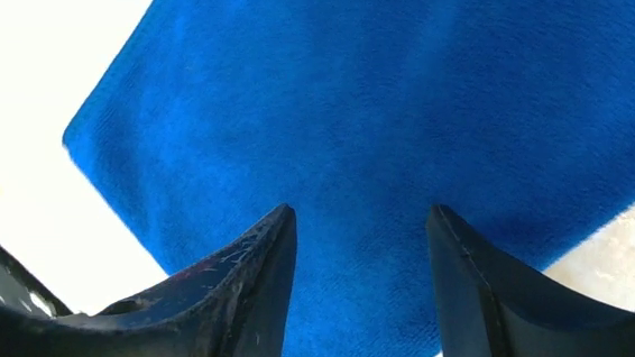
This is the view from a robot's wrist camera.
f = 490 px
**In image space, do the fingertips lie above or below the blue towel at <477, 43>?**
below

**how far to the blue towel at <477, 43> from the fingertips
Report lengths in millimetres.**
approx. 61 millimetres

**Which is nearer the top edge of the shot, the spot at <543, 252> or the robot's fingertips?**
the robot's fingertips

